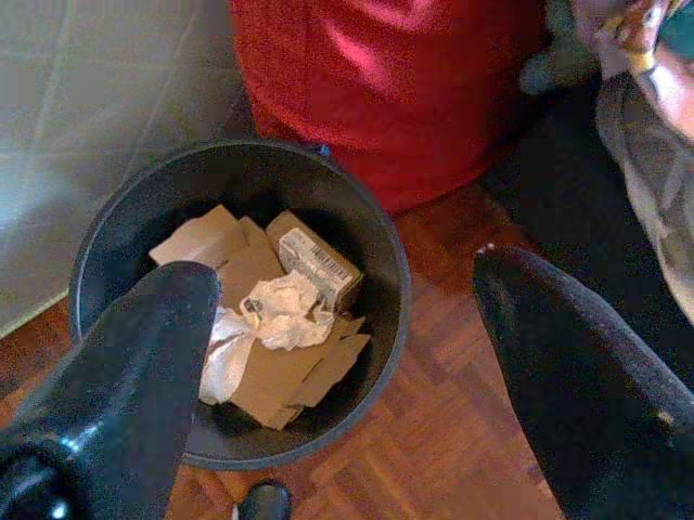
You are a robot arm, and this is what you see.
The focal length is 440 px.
Operator: What's the distance from my viewpoint to the black bin at pixel (240,302)?
Robot: Roughly 51.2 cm
Operator: What's the distance from my viewpoint to the small labelled box at pixel (317,263)?
Robot: Roughly 51.5 cm
Operator: What's the distance from my viewpoint to the parquet floor at pixel (434,432)?
Robot: Roughly 64.7 cm
Operator: What's the distance from my viewpoint to the surface at (686,108)?
Robot: Roughly 32.9 cm
Operator: What's the distance from my viewpoint to the surface at (172,195)?
Robot: Roughly 43.8 cm
Operator: What's the distance from my viewpoint to the surface at (106,327)?
Robot: Roughly 6.9 cm
